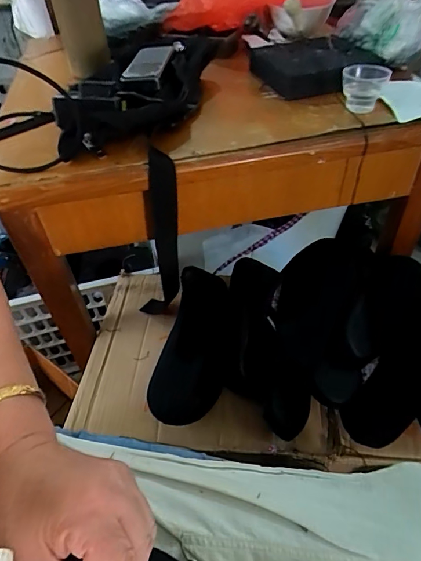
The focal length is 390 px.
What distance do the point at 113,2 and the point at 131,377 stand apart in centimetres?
66.5

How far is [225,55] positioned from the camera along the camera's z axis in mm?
652

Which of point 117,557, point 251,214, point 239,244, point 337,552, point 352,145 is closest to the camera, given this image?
point 117,557

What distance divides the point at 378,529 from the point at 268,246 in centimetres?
76.6

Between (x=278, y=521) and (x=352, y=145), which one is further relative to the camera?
(x=352, y=145)

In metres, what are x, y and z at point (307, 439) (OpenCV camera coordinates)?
(0.129, 0.211, 0.519)

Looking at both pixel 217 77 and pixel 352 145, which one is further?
pixel 217 77

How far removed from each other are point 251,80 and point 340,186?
8.90 inches

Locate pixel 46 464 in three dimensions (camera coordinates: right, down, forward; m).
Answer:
(-0.102, 0.114, 0.242)

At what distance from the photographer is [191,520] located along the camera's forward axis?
305mm

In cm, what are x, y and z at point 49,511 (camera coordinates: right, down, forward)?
(-8.9, 12.7, 21.5)

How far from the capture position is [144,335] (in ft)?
2.046

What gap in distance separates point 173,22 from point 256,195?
0.445m

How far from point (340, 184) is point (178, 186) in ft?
0.700

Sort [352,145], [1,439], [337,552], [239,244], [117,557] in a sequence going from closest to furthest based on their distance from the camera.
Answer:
[117,557]
[1,439]
[337,552]
[352,145]
[239,244]

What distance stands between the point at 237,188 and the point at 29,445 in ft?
1.141

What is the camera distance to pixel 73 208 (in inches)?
18.72

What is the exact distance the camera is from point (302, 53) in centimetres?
57.8

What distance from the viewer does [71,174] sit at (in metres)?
0.431

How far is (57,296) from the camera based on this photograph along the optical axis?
1.842 ft

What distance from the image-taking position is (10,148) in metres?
0.500

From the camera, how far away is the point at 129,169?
1.439 ft

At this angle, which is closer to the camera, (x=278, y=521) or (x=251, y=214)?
(x=278, y=521)
